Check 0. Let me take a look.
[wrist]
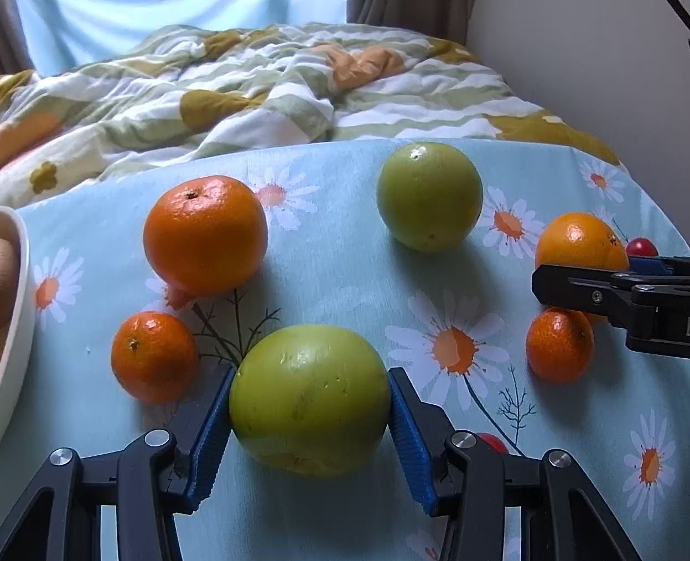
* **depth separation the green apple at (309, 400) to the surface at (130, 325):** 25mm
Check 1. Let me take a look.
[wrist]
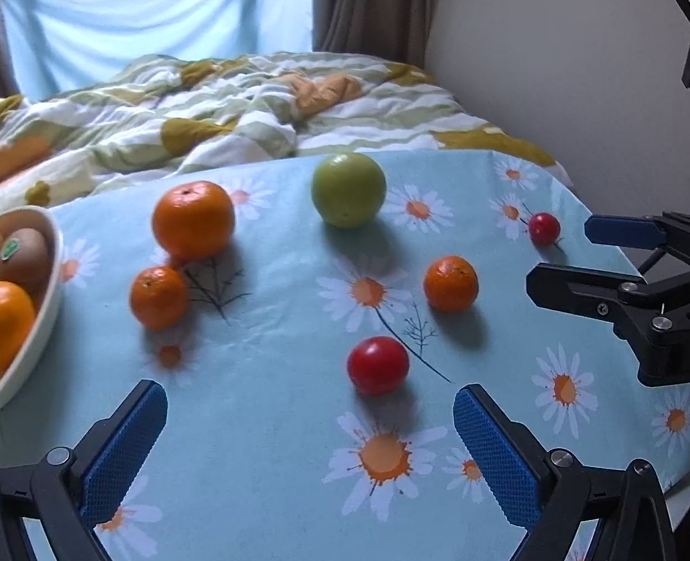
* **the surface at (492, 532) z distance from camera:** 134mm
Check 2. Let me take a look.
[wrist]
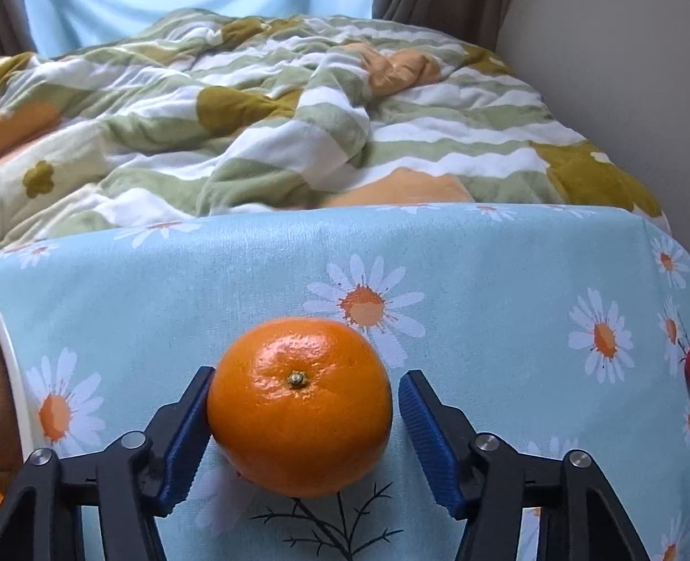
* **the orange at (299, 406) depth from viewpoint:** 81mm
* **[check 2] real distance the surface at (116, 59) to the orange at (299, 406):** 803mm
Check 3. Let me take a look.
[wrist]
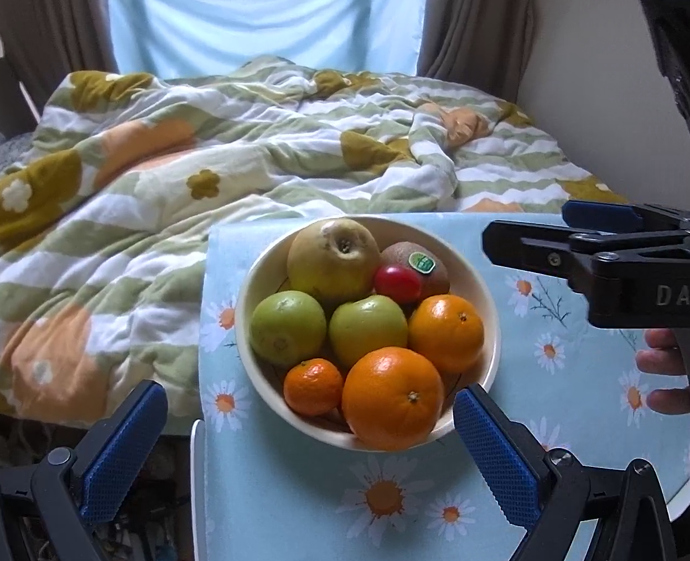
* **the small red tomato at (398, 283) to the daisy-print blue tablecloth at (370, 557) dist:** 194mm
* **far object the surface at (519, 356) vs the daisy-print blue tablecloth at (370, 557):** the surface at (519, 356)
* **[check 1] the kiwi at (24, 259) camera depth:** 157mm
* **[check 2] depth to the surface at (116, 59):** 491mm
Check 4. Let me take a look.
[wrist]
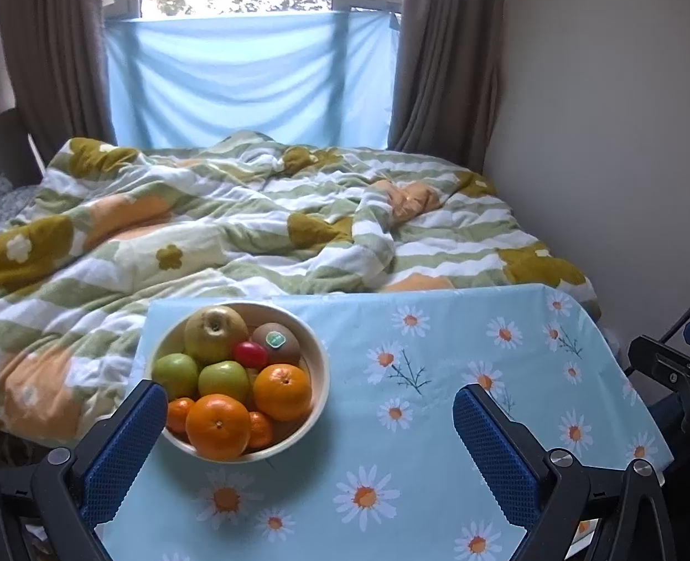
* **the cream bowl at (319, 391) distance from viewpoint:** 330mm
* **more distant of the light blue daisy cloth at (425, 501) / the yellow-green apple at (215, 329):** the yellow-green apple
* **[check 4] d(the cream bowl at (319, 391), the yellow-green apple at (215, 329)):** 126mm
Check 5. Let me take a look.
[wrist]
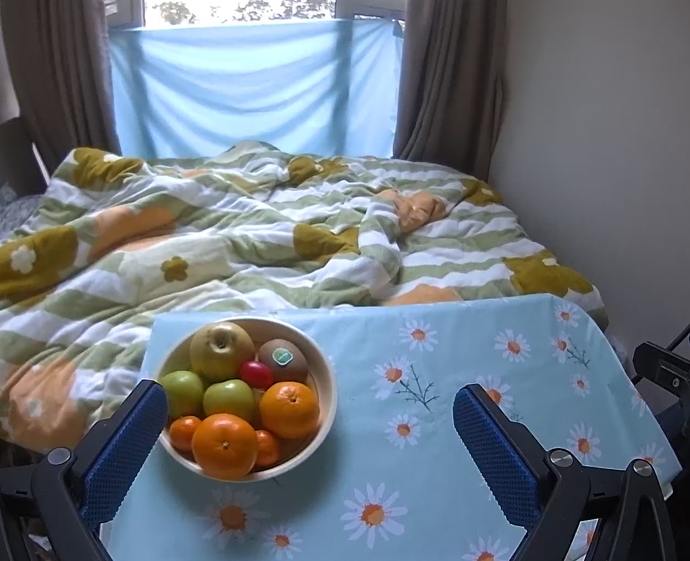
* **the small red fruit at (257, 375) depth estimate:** 327mm
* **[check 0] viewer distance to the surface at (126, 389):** 108mm
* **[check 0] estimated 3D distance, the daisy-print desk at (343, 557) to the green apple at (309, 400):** 76mm
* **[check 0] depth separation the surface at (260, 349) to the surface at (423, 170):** 45mm
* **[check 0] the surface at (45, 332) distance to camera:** 132mm
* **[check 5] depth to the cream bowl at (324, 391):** 347mm
